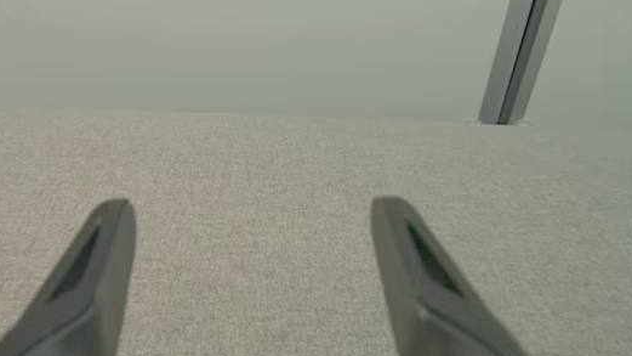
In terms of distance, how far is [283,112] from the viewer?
0.793 metres

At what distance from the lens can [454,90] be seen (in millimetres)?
803

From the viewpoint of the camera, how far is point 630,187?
415mm

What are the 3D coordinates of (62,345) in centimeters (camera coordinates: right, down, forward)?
(-3.2, 2.1, 7.4)

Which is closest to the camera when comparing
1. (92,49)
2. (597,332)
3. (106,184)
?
(597,332)

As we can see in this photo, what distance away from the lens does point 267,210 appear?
35.2cm

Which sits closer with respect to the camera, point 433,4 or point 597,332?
point 597,332

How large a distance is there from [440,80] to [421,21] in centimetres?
8.8

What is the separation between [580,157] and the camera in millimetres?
457

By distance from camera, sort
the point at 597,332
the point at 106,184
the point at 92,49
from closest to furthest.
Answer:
the point at 597,332
the point at 106,184
the point at 92,49

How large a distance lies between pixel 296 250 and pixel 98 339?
242 mm

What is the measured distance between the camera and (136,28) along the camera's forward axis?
720mm

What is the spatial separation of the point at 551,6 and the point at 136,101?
54.4cm

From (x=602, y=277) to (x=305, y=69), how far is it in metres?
0.512

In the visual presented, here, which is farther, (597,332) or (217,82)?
(217,82)

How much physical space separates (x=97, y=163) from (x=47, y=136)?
0.213ft

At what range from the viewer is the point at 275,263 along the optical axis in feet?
1.016

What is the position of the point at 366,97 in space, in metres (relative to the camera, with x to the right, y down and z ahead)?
(0.069, -0.108, 0.796)

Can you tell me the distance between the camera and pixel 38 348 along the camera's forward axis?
0.072 metres

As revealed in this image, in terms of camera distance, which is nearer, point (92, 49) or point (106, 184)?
point (106, 184)

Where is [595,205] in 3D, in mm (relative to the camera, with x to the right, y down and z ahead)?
(177, 17, 388)

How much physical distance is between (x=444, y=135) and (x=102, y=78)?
48.1cm

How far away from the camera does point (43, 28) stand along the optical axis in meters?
0.710
